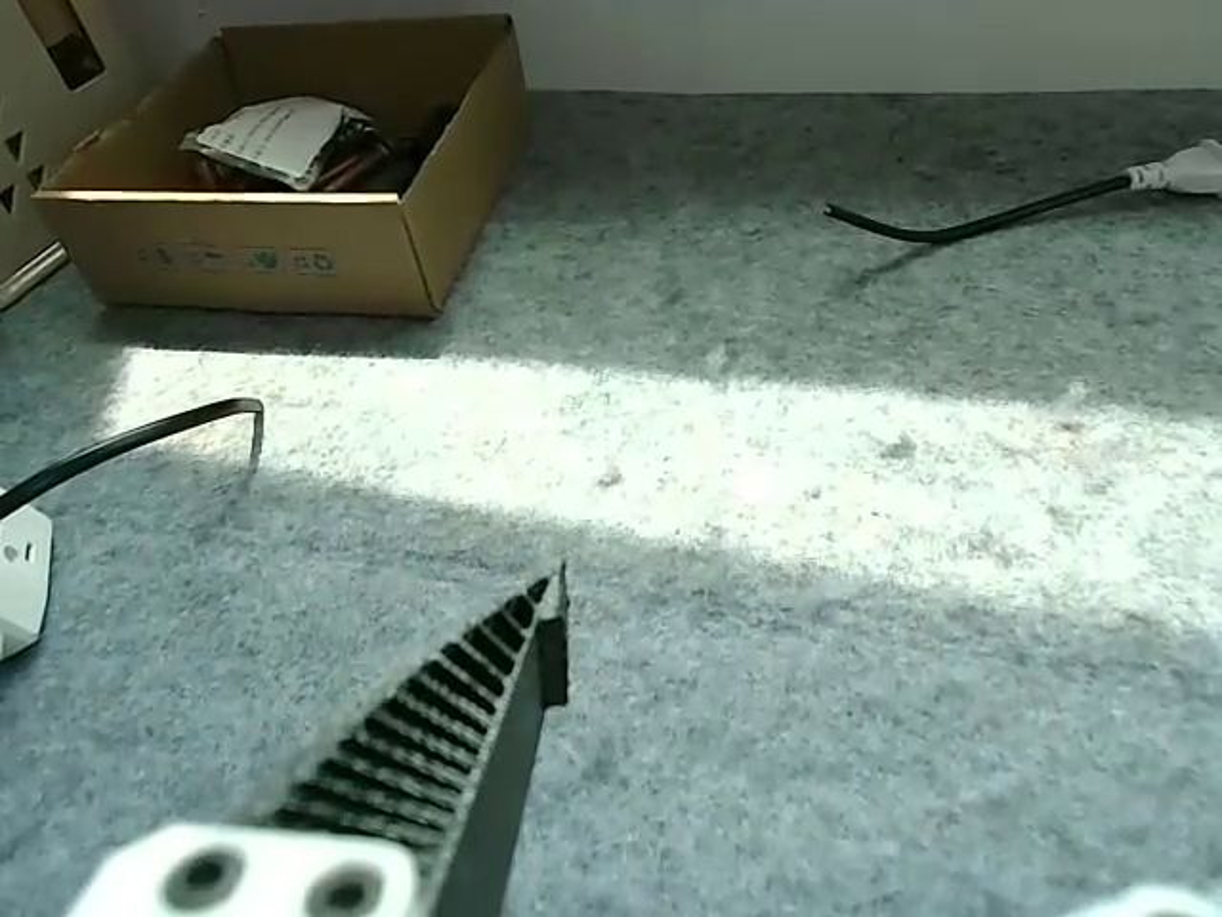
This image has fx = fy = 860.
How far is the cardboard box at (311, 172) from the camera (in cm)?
33.3
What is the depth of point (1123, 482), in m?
0.240
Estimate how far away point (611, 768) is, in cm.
20.1
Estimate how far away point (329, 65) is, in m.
0.411
